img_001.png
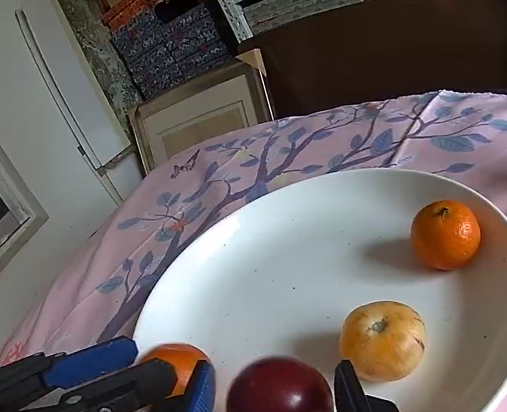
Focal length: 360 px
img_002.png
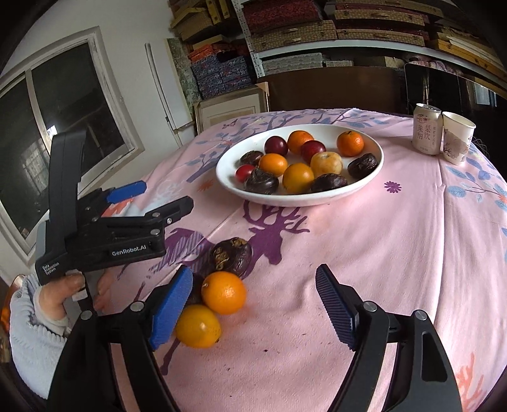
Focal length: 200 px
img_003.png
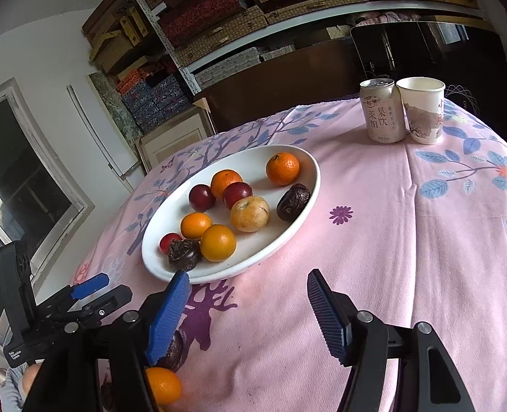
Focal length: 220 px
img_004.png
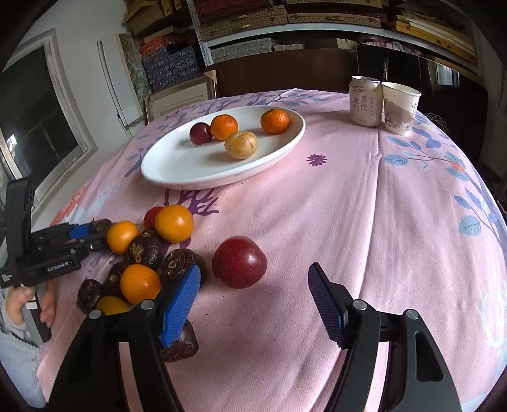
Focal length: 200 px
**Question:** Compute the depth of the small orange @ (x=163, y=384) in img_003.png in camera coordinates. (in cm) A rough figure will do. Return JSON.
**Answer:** {"answer_cm": 12}

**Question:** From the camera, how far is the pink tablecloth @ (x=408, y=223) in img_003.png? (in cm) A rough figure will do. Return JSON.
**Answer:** {"answer_cm": 17}

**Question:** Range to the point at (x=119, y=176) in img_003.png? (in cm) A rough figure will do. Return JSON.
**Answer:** {"answer_cm": 134}

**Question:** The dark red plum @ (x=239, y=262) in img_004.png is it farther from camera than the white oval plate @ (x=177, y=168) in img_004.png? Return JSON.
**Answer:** {"answer": false}

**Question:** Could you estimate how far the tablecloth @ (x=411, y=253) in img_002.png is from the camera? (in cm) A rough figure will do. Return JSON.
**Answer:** {"answer_cm": 14}

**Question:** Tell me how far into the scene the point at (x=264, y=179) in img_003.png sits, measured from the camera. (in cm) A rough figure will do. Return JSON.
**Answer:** {"answer_cm": 33}

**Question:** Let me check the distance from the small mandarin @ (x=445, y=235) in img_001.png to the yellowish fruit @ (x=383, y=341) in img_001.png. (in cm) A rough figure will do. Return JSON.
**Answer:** {"answer_cm": 8}

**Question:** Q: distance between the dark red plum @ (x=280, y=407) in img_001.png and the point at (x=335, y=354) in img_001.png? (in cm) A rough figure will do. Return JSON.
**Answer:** {"answer_cm": 10}

